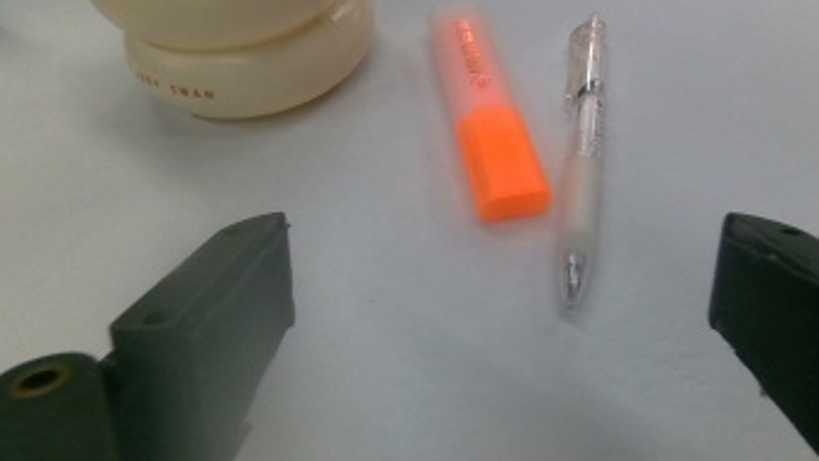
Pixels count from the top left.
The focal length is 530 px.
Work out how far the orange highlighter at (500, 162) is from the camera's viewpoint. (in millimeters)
172 millimeters
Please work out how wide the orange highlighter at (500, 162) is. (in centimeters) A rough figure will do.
2 centimeters
